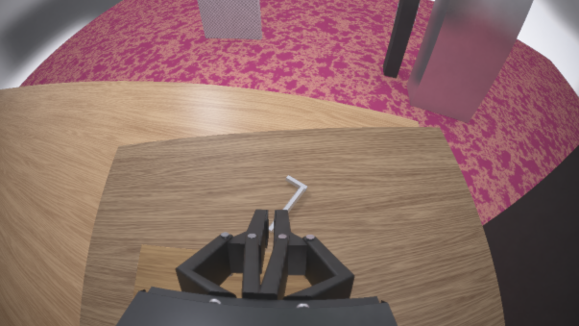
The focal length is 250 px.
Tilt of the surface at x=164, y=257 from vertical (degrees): 90
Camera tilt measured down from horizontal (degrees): 55
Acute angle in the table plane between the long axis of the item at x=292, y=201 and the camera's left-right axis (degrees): 55
